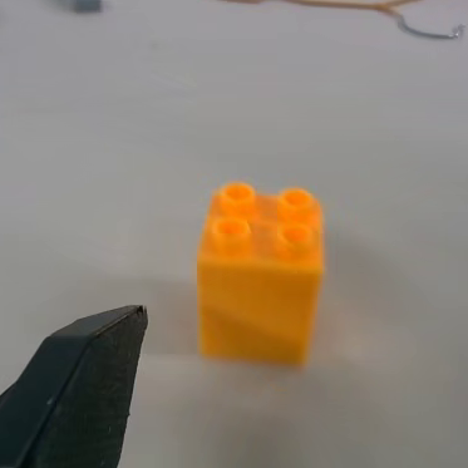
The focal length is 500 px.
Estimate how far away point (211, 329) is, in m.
0.148
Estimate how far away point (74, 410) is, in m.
0.067
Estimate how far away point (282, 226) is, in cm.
13.9
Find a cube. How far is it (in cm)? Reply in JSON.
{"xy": [260, 275], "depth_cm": 13.3}
